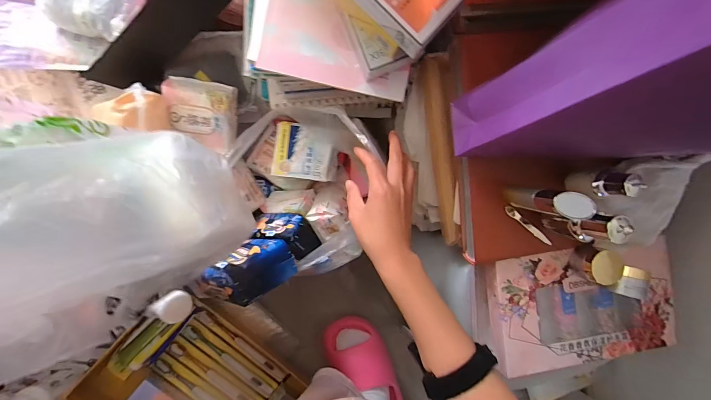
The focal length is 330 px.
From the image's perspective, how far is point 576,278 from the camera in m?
0.401

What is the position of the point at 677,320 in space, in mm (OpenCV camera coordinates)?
(414, 155, 424)

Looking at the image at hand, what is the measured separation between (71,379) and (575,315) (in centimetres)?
71.5

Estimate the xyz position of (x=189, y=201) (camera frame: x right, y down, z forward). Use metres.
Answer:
(-0.125, 0.001, 0.247)

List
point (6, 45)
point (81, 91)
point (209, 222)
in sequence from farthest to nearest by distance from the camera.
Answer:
point (81, 91)
point (6, 45)
point (209, 222)

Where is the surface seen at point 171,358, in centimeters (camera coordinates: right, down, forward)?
(-31.1, 26.8, 55.6)

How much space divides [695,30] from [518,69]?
125 millimetres

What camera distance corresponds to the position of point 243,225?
317mm

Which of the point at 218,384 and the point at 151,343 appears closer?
the point at 151,343

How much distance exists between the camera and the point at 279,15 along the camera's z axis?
37.2cm

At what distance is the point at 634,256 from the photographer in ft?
1.563

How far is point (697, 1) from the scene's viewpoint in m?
0.156

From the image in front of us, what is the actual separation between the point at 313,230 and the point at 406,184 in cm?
18.7

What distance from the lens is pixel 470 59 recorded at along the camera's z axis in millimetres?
353

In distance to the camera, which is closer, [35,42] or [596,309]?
[596,309]

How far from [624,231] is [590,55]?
0.552ft

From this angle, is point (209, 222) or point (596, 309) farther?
point (596, 309)

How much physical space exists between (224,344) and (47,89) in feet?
1.694

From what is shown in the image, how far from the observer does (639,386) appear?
0.570 m

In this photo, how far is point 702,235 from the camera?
34.7 cm

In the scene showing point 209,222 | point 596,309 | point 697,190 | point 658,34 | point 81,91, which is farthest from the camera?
point 81,91

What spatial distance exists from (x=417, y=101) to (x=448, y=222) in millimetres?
167

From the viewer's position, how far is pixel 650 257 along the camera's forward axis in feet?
1.475
